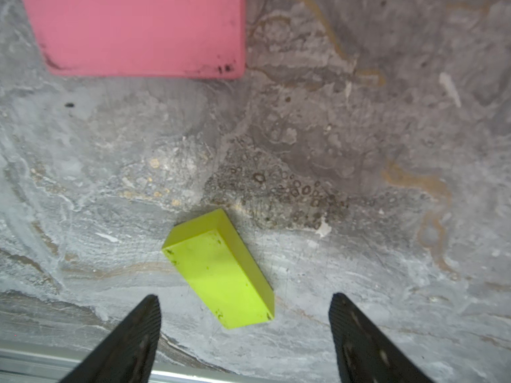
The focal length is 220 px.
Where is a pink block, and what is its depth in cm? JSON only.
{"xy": [169, 30], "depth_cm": 6.2}
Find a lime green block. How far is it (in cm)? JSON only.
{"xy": [205, 249], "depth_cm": 9.7}
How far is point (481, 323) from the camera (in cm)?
12.3
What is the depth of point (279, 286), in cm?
12.4
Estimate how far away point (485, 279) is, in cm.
10.9
